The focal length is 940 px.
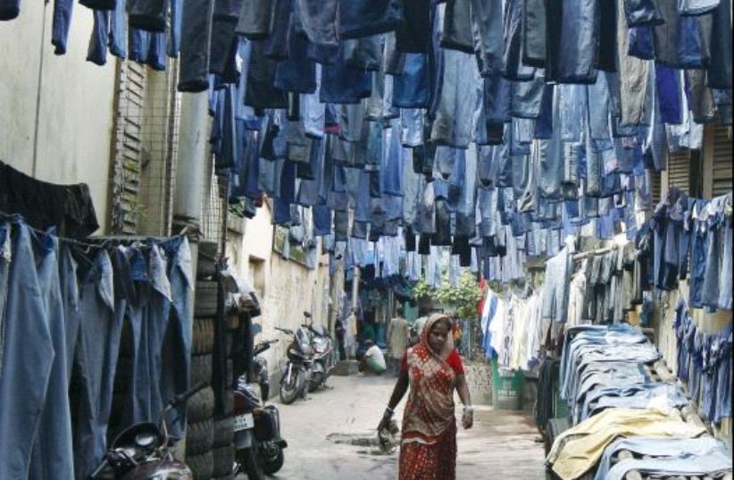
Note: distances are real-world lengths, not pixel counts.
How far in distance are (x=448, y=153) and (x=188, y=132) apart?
7.16ft

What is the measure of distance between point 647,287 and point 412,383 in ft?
12.8

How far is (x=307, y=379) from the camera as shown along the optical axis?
58.2 feet

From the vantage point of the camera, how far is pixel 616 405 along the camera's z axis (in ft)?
24.9

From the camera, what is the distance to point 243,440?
8812 mm

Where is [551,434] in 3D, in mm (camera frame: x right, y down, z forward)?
(1980, 2091, 10078)

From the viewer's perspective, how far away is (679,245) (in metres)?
7.71

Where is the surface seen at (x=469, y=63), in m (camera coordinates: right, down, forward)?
(0.68, -1.17, 6.24)

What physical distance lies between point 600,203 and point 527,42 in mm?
5598

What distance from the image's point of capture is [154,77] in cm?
943

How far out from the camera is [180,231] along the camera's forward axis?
7086 millimetres

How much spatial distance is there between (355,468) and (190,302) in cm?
464

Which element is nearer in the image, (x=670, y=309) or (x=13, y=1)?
(x=13, y=1)

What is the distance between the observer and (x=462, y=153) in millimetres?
8906

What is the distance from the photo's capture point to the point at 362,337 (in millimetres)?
33625

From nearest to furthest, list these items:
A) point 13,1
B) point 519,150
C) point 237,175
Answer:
point 13,1 < point 519,150 < point 237,175

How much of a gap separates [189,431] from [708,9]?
481 cm

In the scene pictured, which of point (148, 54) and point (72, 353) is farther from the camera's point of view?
point (148, 54)

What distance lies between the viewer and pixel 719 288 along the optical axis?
665cm

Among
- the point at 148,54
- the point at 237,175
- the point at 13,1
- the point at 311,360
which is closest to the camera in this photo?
the point at 13,1

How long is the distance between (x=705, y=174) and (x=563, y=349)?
12.2ft

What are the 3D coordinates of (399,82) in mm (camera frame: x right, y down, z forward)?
(203, -977, 5832)

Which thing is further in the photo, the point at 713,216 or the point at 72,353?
the point at 713,216
